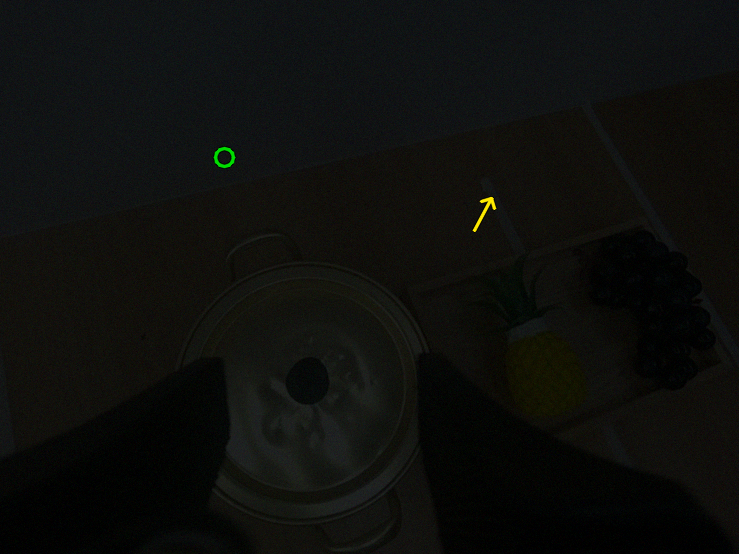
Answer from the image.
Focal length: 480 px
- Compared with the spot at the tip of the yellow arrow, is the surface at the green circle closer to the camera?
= Yes.
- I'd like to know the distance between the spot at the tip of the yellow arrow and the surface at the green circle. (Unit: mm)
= 258
